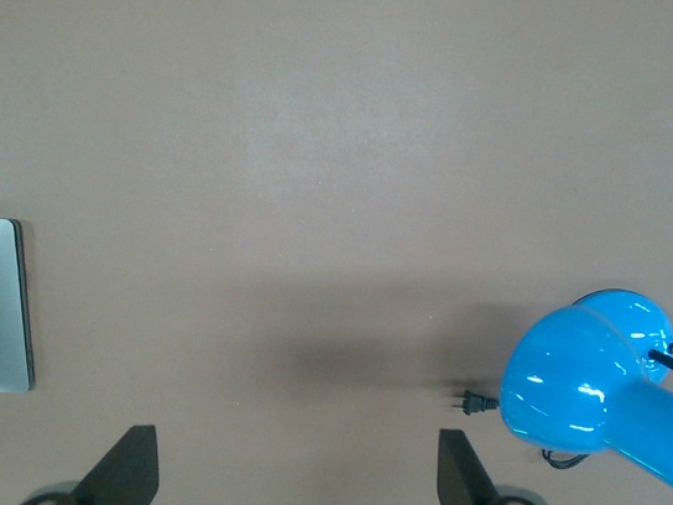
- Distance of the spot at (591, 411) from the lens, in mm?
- 323 mm
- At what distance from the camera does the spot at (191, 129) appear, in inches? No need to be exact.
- 21 in
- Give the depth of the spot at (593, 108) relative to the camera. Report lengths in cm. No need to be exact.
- 53 cm
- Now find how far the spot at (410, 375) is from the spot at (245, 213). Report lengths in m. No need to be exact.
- 0.27 m
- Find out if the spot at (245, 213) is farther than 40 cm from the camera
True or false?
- true
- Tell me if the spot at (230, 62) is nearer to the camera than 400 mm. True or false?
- false
